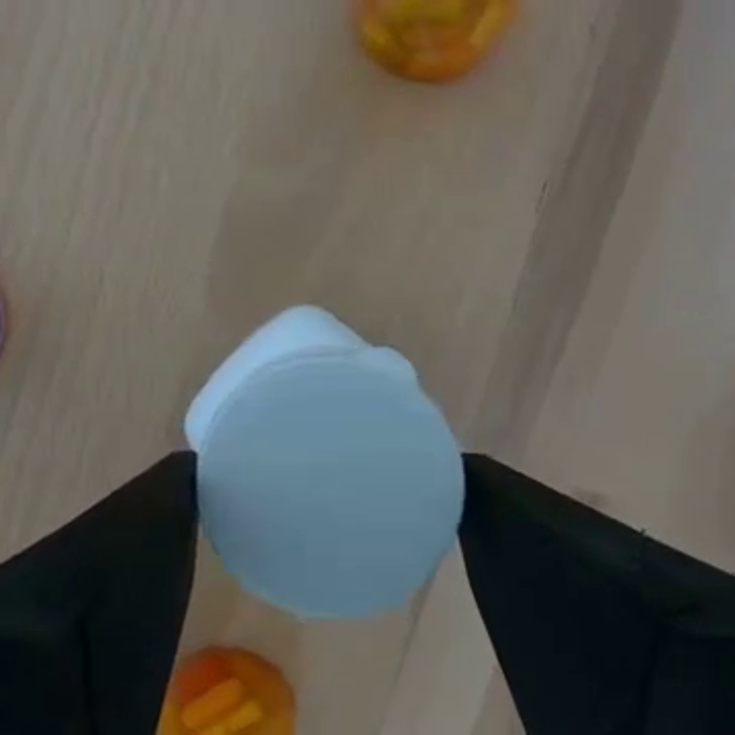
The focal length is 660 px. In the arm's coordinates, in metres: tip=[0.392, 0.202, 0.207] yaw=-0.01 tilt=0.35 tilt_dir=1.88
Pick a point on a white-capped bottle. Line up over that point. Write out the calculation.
White-capped bottle: pixel (327, 480)
Spot straight below the gripper: (339, 489)
Offset right in the picture ≈ -0.001 m
Offset up in the picture ≈ 0.004 m
Picture right, in the arm's axes = (cos(yaw), sin(yaw)) = (cos(-0.01), sin(-0.01)) = (1.000, -0.010)
Picture up, in the arm's axes = (-sin(yaw), cos(yaw)) = (0.010, 1.000)
Move = offset right × picture right + offset up × picture up = -0.001 × (1.000, -0.010) + 0.004 × (0.010, 1.000) = (-0.001, 0.004) m
Target = tip + move = (0.392, 0.202) + (-0.001, 0.004) = (0.391, 0.206) m
Distance to move = √((-0.001)² + 0.004²) = 0.004 m
Lined up to begin with (within 0.02 m)? 0.004 < 0.02, so yes
